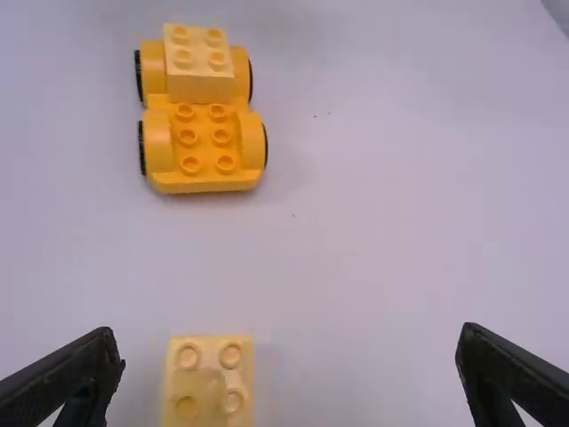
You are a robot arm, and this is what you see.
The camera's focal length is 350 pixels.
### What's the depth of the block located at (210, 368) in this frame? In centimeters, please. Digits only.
12.7

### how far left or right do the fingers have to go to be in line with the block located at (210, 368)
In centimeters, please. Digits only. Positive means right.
-2.8

